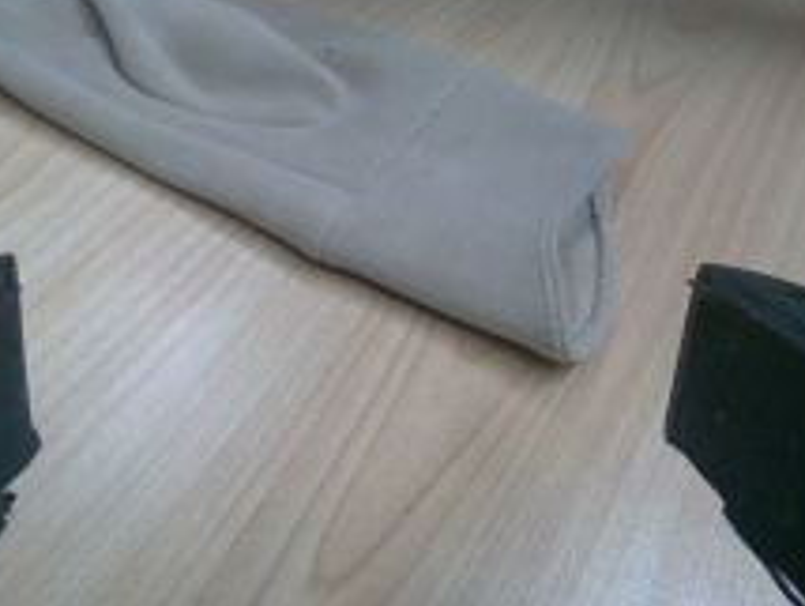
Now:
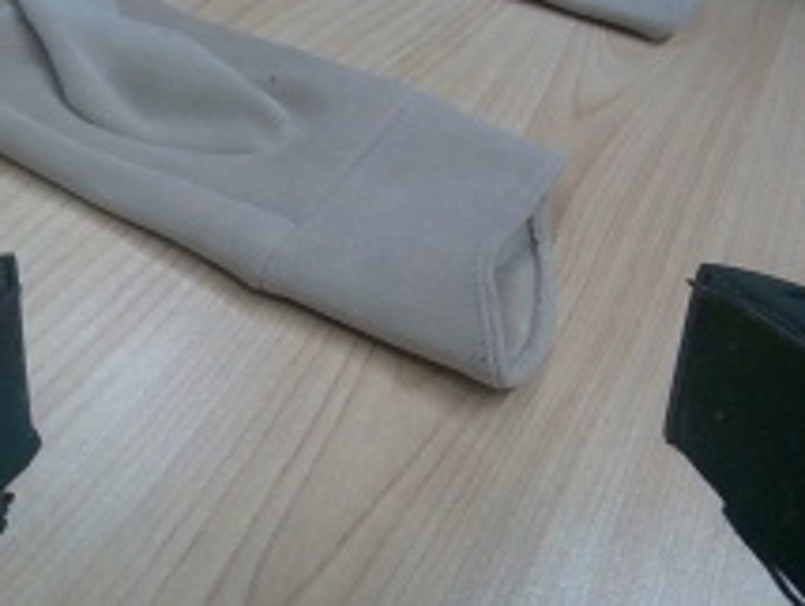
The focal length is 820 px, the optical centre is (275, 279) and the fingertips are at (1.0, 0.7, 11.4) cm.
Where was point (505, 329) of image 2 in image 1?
[570, 302]
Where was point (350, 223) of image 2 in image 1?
[410, 195]
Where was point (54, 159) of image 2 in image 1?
[112, 131]
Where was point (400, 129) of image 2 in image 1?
[459, 102]
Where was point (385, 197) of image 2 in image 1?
[445, 170]
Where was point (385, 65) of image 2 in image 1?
[441, 38]
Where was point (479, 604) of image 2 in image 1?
[546, 576]
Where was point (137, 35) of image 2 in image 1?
[192, 7]
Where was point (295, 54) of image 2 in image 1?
[350, 26]
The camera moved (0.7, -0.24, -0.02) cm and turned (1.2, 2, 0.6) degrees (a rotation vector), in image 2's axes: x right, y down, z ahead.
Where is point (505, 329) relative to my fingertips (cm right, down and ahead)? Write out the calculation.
Same point in image 1: (570, 302)
Lens distortion: small
Without the rotation = (570, 302) rotated by (-1.2, -2, -0.6) degrees = (539, 316)
Disparity in x = 539 - 505 = 34 px
Pixels from centre = 539 - 275 = 264 px
Depth = (focal length · move right - pixels from centre · move ahead) / disparity = (820 · 0.7 - 264 · (-0.02)) / 34 = (574 - (-5.28)) / 34 = 579.28 / 34 = 17.0 cm
Right of the camera = (x - centre x) · depth / focal length = (505 - 275) · 17.0 / 820 = 4.8 cm
Down from the camera = (y - centre y) · depth / focal length = (329 - 279) · 17.0 / 820 = 1.0 cm
Offset = (right, down, depth) - fingertips = (4.8, 1.0, 17.0) - (1.0, 0.7, 11.4) = (3.8, 0.3, 5.6) cm
If I closed now, would that point be between the fingertips? no
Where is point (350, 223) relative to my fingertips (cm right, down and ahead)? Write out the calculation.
Same point in image 1: (410, 195)
Lens distortion: small
Without the rotation = (410, 195) rotated by (-1.2, -2, -0.6) degrees = (380, 211)
Disparity in x = 380 - 350 = 30 px
Pixels from centre = 380 - 275 = 105 px
Depth = (focal length · move right - pixels from centre · move ahead) / disparity = (820 · 0.7 - 105 · (-0.02)) / 30 = (574 - (-2.1)) / 30 = 576.1 / 30 = 19.2 cm
Right of the camera = (x - centre x) · depth / focal length = (350 - 275) · 19.2 / 820 = 1.8 cm
Down from the camera = (y - centre y) · depth / focal length = (223 - 279) · 19.2 / 820 = -1.3 cm
Offset = (right, down, depth) - fingertips = (1.8, -1.3, 19.2) - (1.0, 0.7, 11.4) = (0.8, -2.0, 7.8) cm
If I closed now, would that point be between the fingertips? no
